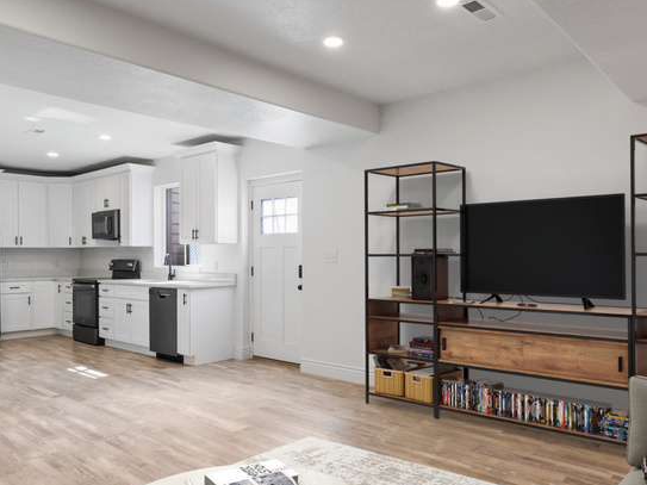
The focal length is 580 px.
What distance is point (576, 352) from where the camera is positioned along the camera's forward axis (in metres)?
3.47

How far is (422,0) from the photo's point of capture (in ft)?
9.89

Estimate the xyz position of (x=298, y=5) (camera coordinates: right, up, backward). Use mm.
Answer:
(-121, 1236, -3100)

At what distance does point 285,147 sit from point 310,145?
2.37 ft

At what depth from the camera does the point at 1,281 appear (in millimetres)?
8364

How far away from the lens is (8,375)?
232 inches

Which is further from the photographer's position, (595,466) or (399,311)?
(399,311)

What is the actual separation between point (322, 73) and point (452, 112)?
111cm

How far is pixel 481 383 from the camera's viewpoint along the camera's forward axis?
4061 millimetres

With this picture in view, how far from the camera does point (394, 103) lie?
5.03 meters

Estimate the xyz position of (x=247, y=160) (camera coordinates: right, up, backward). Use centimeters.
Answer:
(-85, 92, -671)

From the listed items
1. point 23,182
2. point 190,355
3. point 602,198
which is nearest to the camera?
point 602,198

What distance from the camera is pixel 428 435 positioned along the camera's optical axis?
12.2 ft

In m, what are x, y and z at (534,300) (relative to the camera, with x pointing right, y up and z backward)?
(1.51, -0.42, -4.03)

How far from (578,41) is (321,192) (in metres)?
3.22

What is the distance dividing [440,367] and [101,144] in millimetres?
4844

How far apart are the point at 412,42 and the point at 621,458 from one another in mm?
2766

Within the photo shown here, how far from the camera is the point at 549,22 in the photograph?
10.7 ft

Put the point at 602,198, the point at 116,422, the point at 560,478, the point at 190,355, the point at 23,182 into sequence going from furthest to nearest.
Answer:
the point at 23,182, the point at 190,355, the point at 116,422, the point at 602,198, the point at 560,478

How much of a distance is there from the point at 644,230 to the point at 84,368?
214 inches

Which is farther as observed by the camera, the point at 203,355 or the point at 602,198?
the point at 203,355

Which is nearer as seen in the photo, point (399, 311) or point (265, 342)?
point (399, 311)

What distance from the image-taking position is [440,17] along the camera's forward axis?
127 inches
